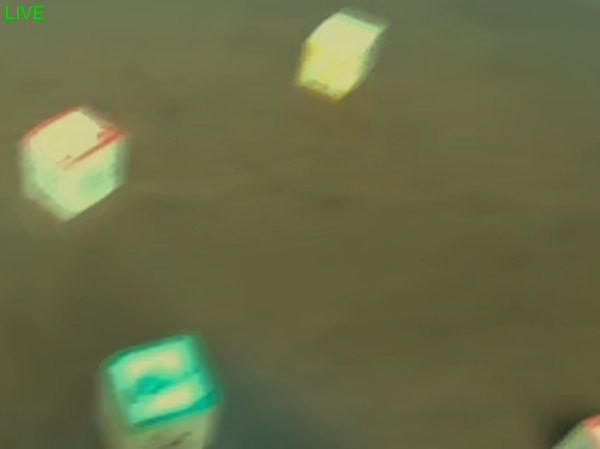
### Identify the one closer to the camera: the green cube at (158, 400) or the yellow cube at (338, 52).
green cube

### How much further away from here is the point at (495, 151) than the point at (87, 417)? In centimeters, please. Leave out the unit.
17.1

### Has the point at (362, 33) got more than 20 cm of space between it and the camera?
yes

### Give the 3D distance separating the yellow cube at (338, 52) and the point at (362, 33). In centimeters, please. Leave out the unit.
2.5

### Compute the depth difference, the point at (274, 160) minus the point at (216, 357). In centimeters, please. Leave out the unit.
9.3

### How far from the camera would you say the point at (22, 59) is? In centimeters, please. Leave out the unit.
37.8

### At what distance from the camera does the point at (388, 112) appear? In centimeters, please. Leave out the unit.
41.3

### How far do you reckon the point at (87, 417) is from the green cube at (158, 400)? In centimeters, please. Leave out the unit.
4.0

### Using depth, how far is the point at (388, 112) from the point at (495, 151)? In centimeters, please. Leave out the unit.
6.3

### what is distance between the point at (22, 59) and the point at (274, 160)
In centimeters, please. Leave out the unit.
15.5

